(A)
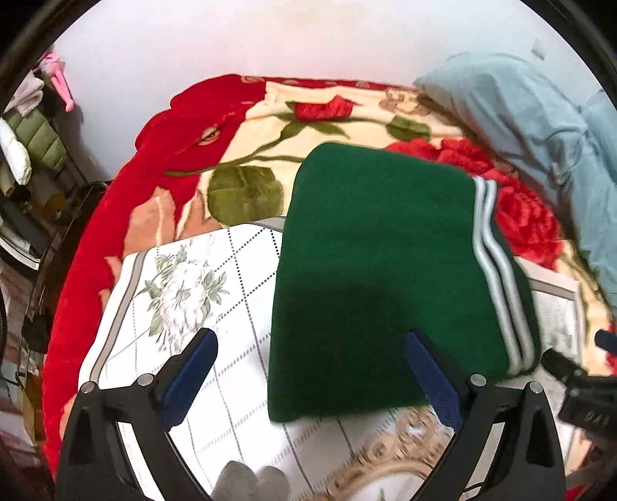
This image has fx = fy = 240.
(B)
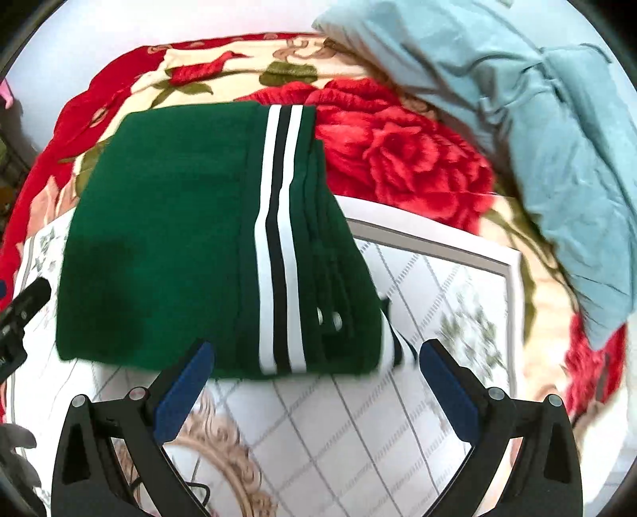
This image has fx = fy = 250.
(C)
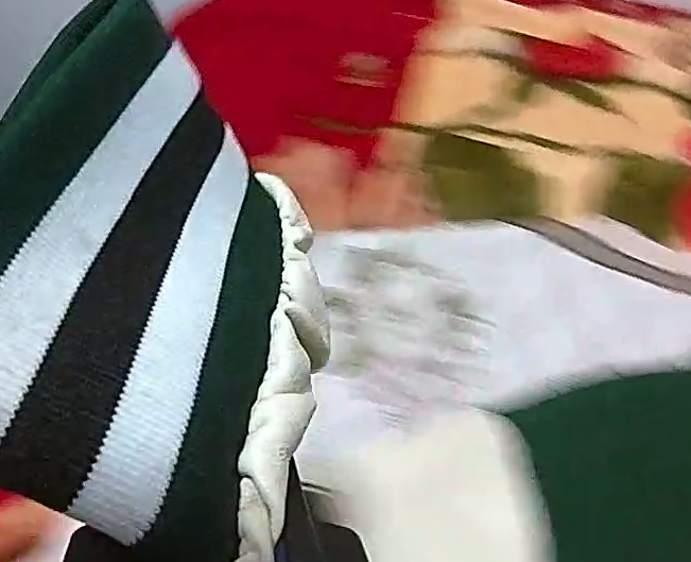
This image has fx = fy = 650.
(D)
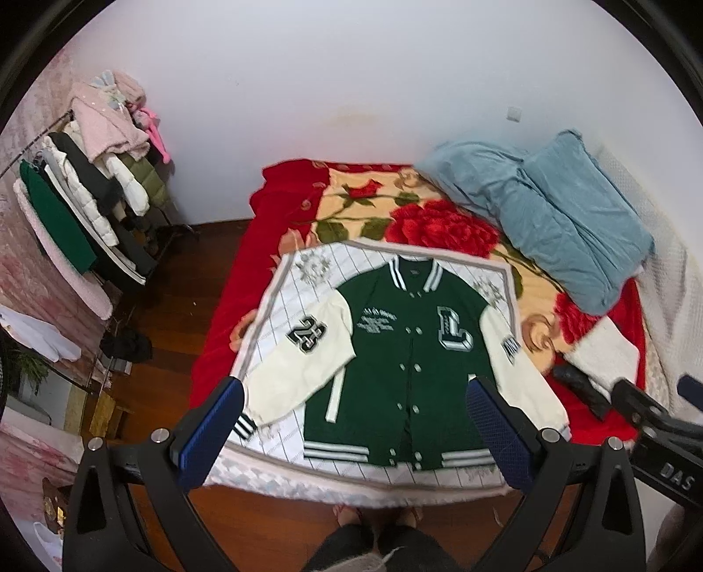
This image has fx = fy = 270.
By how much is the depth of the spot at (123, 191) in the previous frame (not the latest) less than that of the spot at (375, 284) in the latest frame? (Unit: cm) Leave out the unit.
73.3
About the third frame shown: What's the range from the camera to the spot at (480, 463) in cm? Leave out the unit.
35.2
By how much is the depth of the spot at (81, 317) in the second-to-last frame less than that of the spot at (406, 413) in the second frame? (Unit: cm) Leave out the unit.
8.4
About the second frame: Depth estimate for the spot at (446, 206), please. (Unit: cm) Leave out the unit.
22.1
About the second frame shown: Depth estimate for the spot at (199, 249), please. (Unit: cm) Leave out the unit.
15.8
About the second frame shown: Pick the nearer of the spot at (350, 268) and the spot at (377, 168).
spot at (350, 268)
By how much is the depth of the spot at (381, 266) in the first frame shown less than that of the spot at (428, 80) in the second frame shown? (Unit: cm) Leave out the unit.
7.6
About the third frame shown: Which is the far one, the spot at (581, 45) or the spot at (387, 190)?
spot at (581, 45)
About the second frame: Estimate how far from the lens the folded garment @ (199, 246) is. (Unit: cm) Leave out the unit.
15.8
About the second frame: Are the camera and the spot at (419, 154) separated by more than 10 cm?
yes
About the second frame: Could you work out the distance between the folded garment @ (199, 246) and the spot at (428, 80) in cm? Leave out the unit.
39.4
